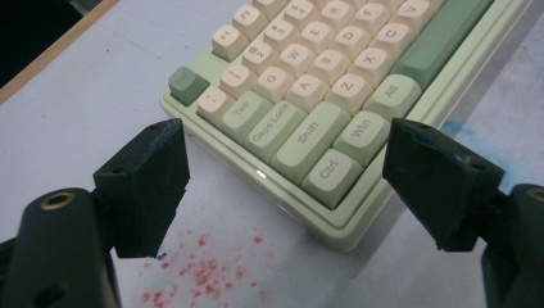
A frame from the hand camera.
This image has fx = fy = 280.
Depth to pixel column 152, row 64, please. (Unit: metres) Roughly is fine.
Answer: 0.25
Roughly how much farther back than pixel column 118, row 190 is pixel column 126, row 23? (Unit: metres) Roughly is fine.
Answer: 0.23
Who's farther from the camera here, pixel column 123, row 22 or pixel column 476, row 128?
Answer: pixel column 123, row 22
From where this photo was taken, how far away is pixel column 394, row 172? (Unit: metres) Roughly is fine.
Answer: 0.10
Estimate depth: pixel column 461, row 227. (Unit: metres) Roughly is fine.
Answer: 0.07
